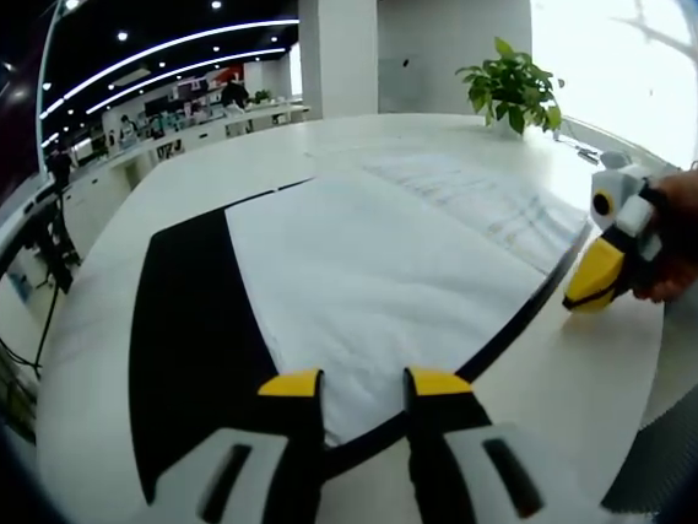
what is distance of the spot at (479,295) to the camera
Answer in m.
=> 0.155
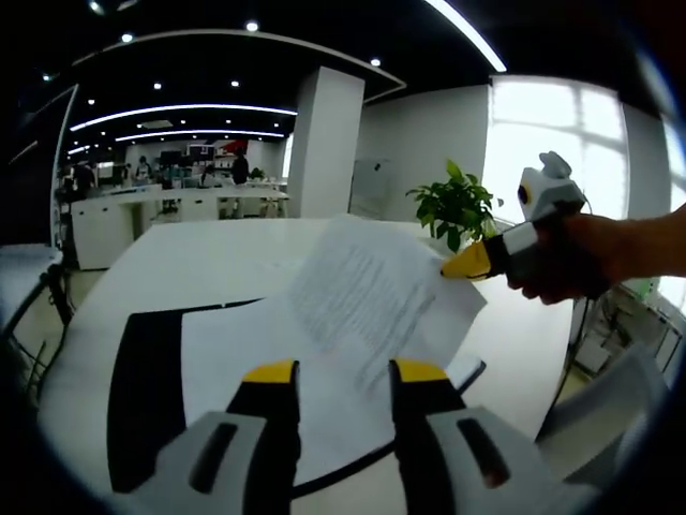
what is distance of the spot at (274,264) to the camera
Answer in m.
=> 0.545
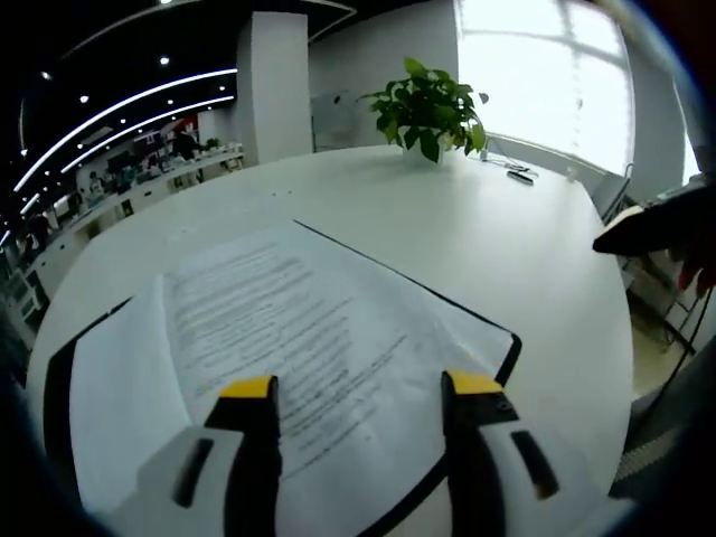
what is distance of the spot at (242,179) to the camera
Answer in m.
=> 0.649
